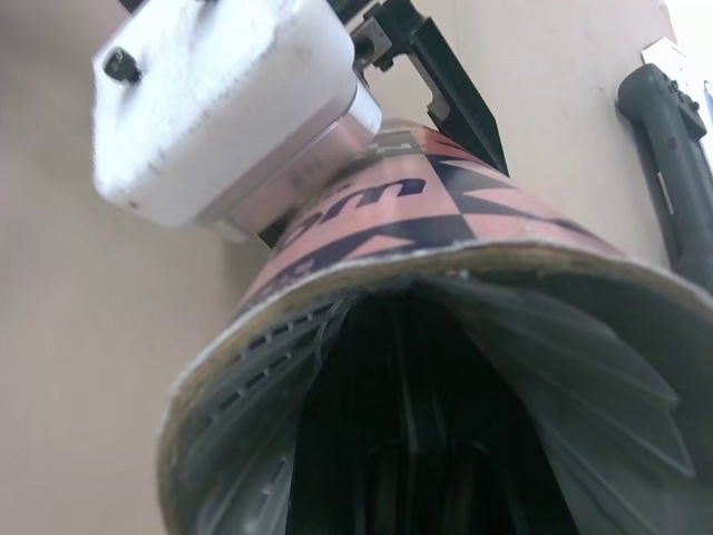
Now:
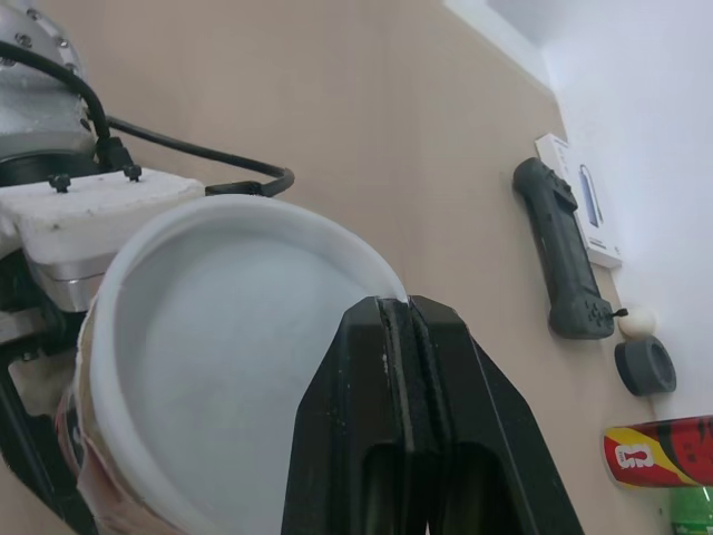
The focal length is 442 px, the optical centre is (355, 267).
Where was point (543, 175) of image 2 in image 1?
[663, 87]
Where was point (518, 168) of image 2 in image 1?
[625, 82]
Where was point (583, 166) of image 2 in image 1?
[706, 83]
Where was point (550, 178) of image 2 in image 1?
[673, 92]
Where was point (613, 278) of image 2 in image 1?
out of view
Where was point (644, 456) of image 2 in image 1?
out of view
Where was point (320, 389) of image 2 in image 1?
on the gripper
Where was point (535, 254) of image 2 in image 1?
[648, 194]
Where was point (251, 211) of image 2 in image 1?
moved
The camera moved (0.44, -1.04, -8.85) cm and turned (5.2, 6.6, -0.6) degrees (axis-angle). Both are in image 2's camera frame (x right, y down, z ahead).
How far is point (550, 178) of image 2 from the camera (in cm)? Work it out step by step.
Same point in image 1: (673, 92)
Lens distortion: small
With the camera's turn undone = (673, 92) rotated by (-5.2, -6.6, 0.6) degrees = (595, 150)
Parallax in x = 595 - 550 = 45 px
Pixels from centre = 595 - 355 = 240 px
Depth = (focal length · move right - pixels from centre · move ahead) / parallax = (442 · 0.44 - 240 · (-8.85)) / 45 = (194.48 - (-2124)) / 45 = 2318.48 / 45 = 51.5 cm
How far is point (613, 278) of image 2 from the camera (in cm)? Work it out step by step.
Same point in image 1: out of view, so can't triangulate
Depth ≈ 59.3 cm
